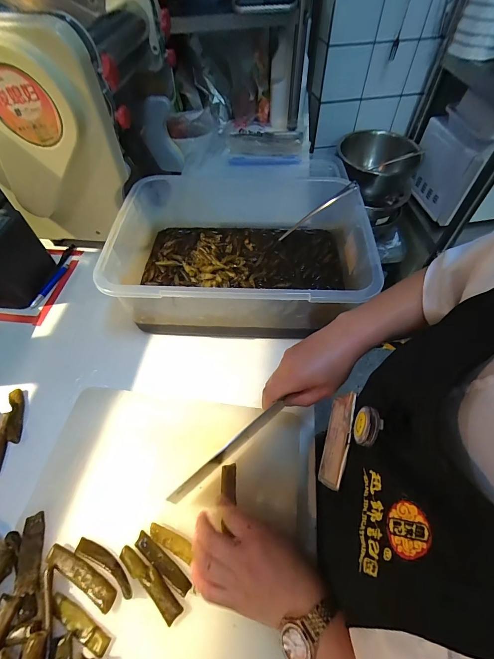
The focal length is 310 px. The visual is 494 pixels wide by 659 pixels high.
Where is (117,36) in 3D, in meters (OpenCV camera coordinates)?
(-0.241, -0.547, 0.571)

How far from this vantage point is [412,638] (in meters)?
0.170

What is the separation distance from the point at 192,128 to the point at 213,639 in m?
0.925

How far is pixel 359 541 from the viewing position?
229 mm

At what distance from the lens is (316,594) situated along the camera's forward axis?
0.919ft

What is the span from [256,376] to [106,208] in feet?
1.357

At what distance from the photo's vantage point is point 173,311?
0.472 meters

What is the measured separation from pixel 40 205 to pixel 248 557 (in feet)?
2.042

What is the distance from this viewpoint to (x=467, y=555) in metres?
0.162

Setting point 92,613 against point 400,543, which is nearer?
point 400,543

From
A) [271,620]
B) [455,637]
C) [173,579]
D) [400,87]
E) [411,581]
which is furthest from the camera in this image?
[400,87]

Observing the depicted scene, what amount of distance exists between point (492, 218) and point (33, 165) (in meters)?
1.340

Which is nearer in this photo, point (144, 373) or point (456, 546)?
point (456, 546)

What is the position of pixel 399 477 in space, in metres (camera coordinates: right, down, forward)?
(0.107, 0.104, 0.215)

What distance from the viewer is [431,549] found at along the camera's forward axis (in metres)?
0.180

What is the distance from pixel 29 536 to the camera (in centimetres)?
34.9

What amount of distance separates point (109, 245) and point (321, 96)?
1.023m

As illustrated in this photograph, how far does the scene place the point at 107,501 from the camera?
389mm

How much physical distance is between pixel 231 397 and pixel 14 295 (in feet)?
1.449

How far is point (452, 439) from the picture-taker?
7.53 inches

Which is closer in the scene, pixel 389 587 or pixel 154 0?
pixel 389 587

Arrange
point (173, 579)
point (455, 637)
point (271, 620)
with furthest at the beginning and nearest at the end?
point (173, 579), point (271, 620), point (455, 637)

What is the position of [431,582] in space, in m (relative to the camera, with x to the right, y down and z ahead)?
(0.104, 0.143, 0.173)
